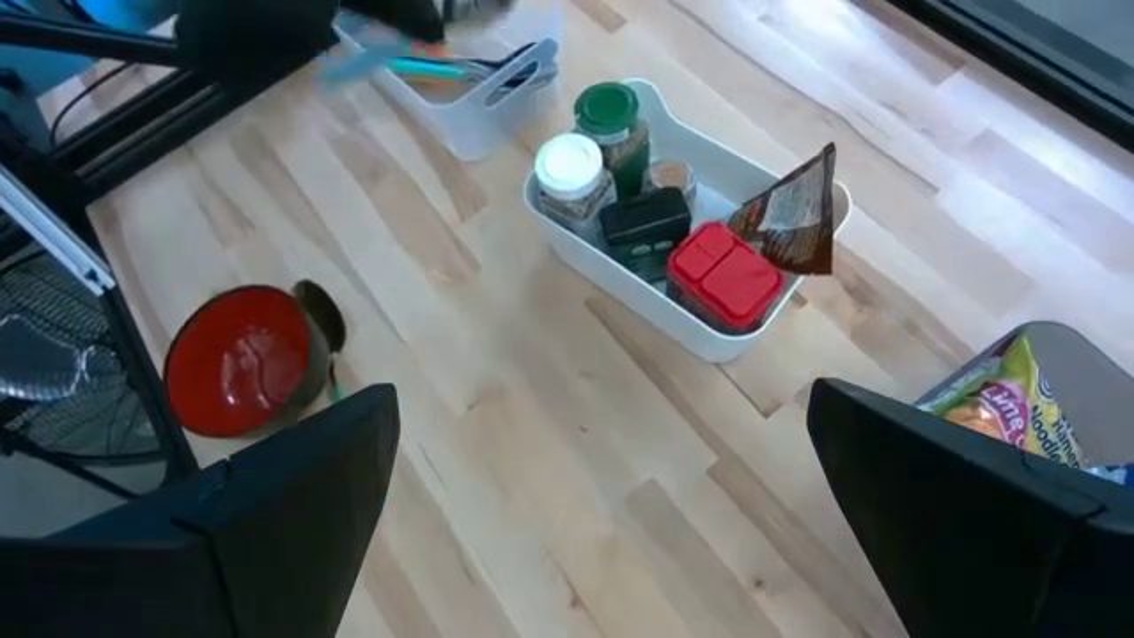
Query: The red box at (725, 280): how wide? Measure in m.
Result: roughly 0.067 m
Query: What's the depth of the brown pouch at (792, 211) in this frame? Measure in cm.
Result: Its depth is about 37.5 cm.
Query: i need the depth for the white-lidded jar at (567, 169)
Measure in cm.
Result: It's roughly 37.3 cm from the lens.
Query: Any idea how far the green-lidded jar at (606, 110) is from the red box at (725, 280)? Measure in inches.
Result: The distance is about 5.5 in.
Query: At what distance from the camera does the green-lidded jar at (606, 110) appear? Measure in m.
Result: Somewhere near 0.387 m.
